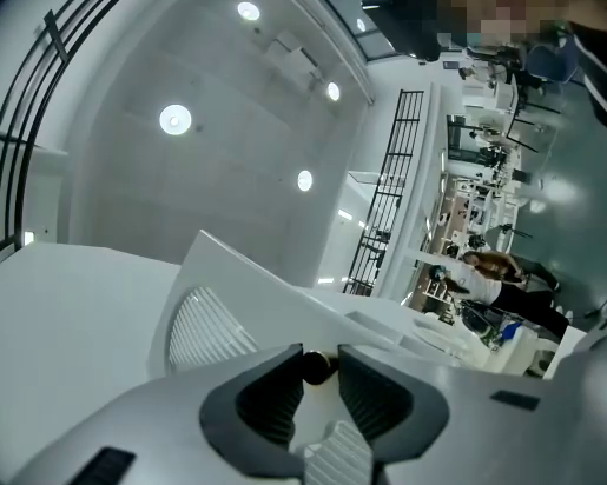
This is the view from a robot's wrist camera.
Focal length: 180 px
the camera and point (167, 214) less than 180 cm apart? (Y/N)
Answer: N
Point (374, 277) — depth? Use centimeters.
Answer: 515.8 cm
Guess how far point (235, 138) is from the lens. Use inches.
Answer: 165.4 in
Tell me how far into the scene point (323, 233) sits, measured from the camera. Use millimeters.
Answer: 6424 mm
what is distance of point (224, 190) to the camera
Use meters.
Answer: 4.414 m
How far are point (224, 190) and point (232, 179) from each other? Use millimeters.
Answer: 353 mm
